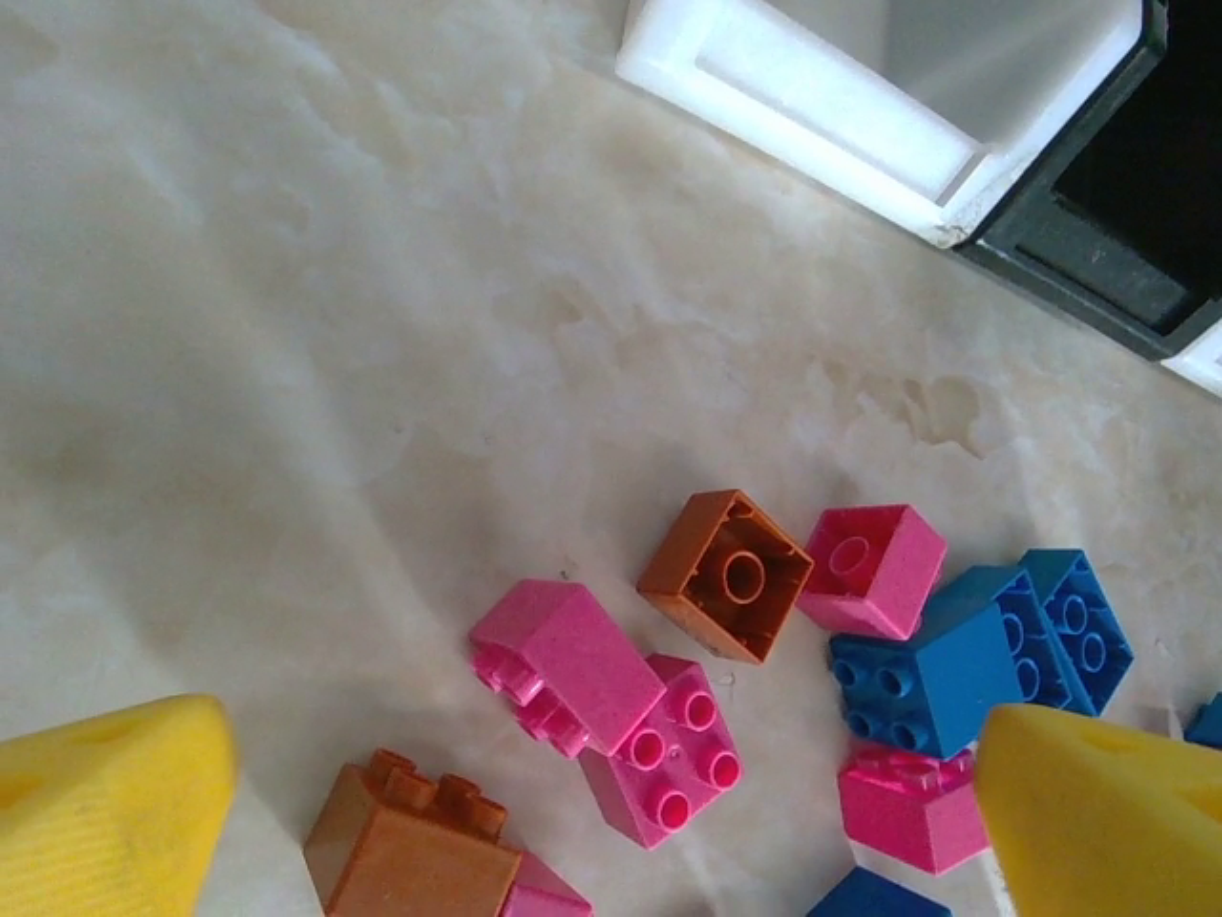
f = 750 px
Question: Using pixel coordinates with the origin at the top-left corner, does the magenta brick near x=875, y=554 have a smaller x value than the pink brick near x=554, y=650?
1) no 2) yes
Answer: 1)

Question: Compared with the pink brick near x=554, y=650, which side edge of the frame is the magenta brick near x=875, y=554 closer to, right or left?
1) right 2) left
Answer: 1)

